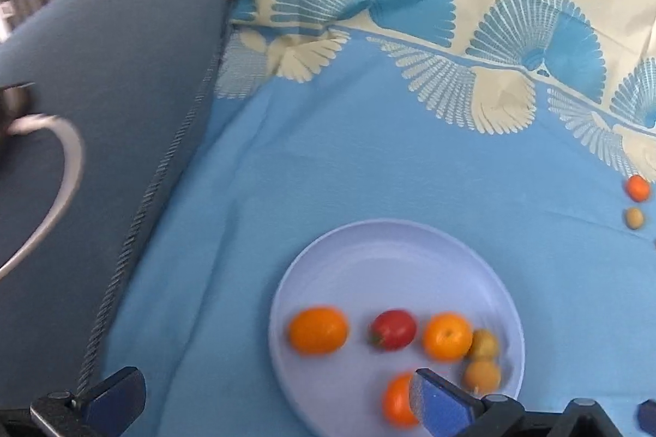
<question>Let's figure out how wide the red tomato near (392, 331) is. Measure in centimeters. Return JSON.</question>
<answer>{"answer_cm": 3.4}</answer>
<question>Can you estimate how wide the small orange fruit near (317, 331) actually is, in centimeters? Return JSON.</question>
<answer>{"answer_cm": 4.1}</answer>
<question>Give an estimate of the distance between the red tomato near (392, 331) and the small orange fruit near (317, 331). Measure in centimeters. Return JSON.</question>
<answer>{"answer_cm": 5.4}</answer>
